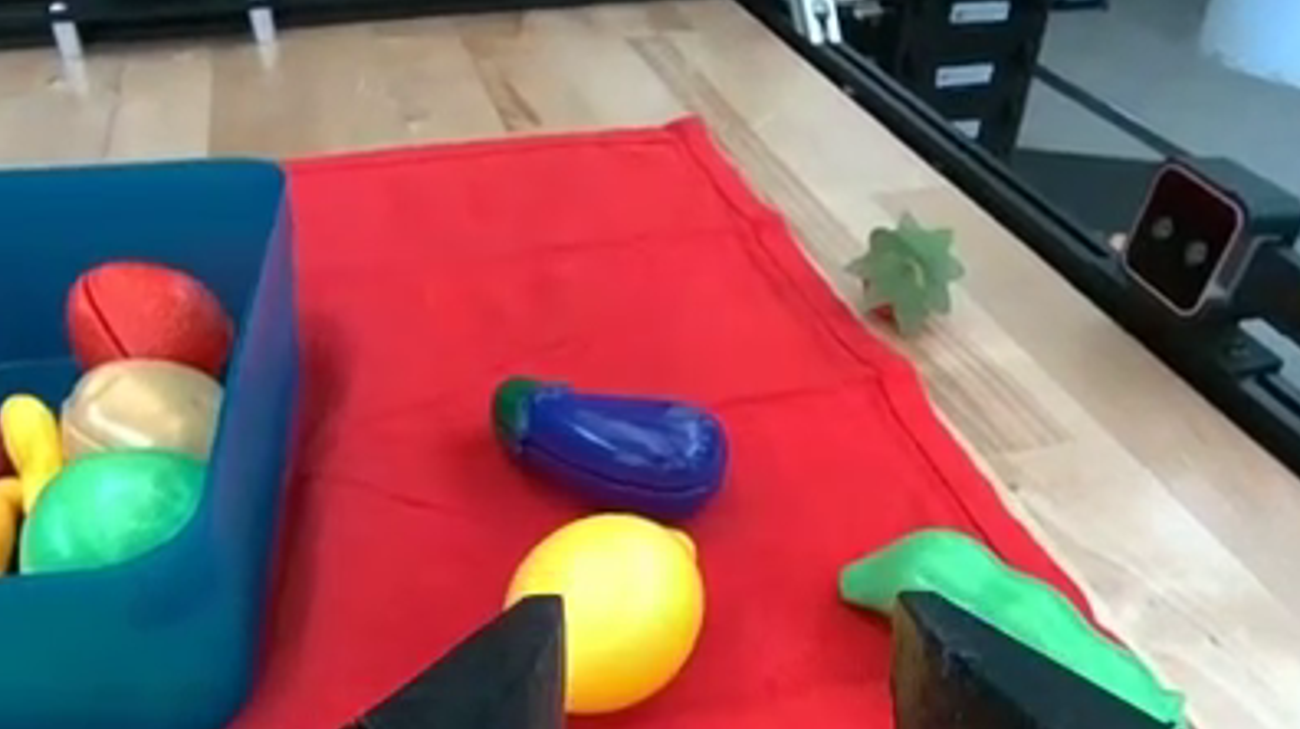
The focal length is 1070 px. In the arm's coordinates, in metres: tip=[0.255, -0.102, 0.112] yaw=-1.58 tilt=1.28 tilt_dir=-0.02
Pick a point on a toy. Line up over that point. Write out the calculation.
Toy: at (615, 566)
Where the gripper would land: below the picture
Offset right in the picture ≈ -0.013 m
Offset up in the picture ≈ 0.099 m
Picture right, in the arm's axes = (cos(yaw), sin(yaw)) = (cos(-1.58), sin(-1.58)) = (-0.009, -1.000)
Picture up, in the arm's axes = (-sin(yaw), cos(yaw)) = (1.000, -0.009)
Move = offset right × picture right + offset up × picture up = -0.013 × (-0.009, -1.000) + 0.099 × (1.000, -0.009) = (0.099, 0.012) m
Goal = tip + move = (0.255, -0.102) + (0.099, 0.012) = (0.354, -0.090) m
Length of the move = √(0.099² + 0.012²) = 0.100 m
Already lined up (within 0.02 m)? 0.100 ≥ 0.02, so no
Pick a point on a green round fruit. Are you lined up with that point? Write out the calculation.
Green round fruit: at (119, 497)
Where the gripper would land: below the picture
Offset right in the picture ≈ -0.125 m
Offset up in the picture ≈ 0.110 m
Picture right, in the arm's axes = (cos(yaw), sin(yaw)) = (cos(-1.58), sin(-1.58)) = (-0.009, -1.000)
Picture up, in the arm's axes = (-sin(yaw), cos(yaw)) = (1.000, -0.009)
Move = offset right × picture right + offset up × picture up = -0.125 × (-0.009, -1.000) + 0.110 × (1.000, -0.009) = (0.111, 0.124) m
Goal = tip + move = (0.255, -0.102) + (0.111, 0.124) = (0.366, 0.022) m
Length of the move = √(0.111² + 0.124²) = 0.166 m
Lined up (within 0.02 m)? 0.166 ≥ 0.02, so no
